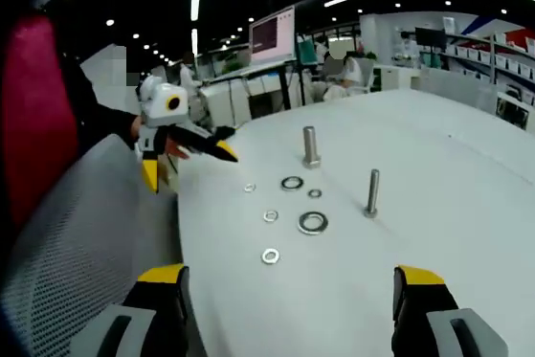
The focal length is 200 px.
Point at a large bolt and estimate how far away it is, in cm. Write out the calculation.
Pixel: (312, 159)
Opposite edges: (312, 126), (312, 167)
Apparent span = 167 - 126 = 41 px
Actual span ≈ 6.8 cm
Depth = focal length · actual span / apparent span = 200 · 6.8 / 41 = 33.2 cm
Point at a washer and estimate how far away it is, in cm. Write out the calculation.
Pixel: (312, 214)
Opposite edges: (298, 223), (327, 223)
Apparent span = 327 - 298 = 29 px
Actual span ≈ 3.5 cm
Depth = focal length · actual span / apparent span = 200 · 3.5 / 29 = 24.1 cm
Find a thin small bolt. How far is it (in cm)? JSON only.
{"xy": [369, 211], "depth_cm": 22.6}
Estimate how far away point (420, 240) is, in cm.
17.9
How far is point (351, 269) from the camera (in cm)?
17.3
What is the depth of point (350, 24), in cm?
357.0
